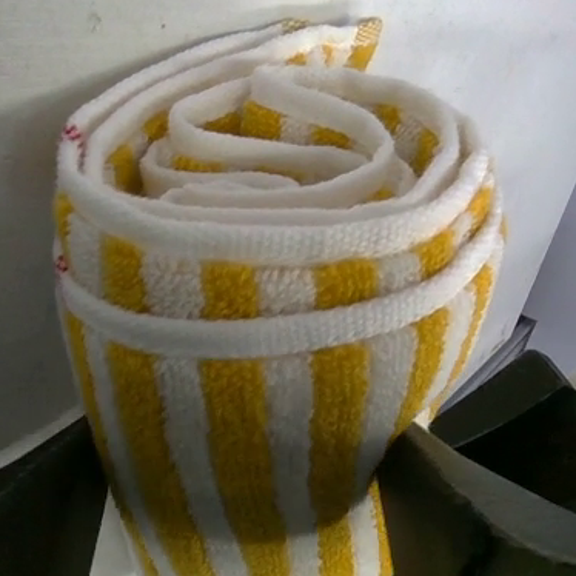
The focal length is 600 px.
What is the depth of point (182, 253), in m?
0.09
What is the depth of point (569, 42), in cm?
35.4
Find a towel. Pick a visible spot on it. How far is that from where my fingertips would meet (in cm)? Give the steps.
Where the fingertips would meet: at (244, 415), depth ≈ 14.8 cm
Towel: at (279, 233), depth ≈ 8.6 cm
Ahead = object depth − fingertip depth = 8.6 − 14.8 = -6.2 cm
Right of the fingertips ≈ 0.8 cm
Down from the fingertips ≈ -3.6 cm
Distance = √(ahead² + right² + down²) = √((-6.2)² + 0.8² + (-3.6)²) = 7.2 cm
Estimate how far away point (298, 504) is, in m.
0.11
